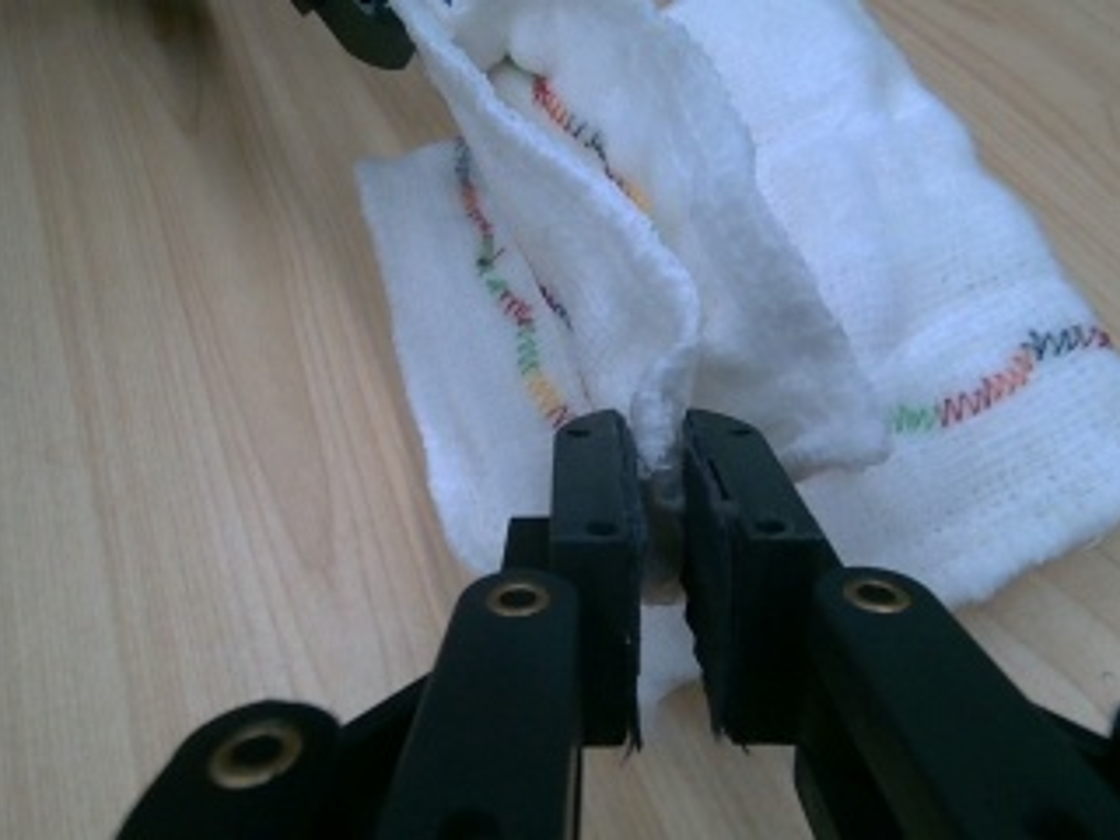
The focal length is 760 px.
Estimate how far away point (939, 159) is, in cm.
14.6
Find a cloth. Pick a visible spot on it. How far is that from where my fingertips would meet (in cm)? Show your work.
Where the fingertips would meet: at (650, 464), depth ≈ 11.2 cm
Cloth: at (719, 236), depth ≈ 9.6 cm
Ahead = object depth - fingertip depth = 9.6 - 11.2 = -1.6 cm
Right of the fingertips ≈ 0.8 cm
Down from the fingertips ≈ -3.0 cm
Distance = sqrt(ahead^2 + right^2 + down^2) = sqrt((-1.6)^2 + 0.8^2 + (-3.0)^2) = 3.5 cm
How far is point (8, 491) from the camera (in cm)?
15.6
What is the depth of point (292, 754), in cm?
5.4
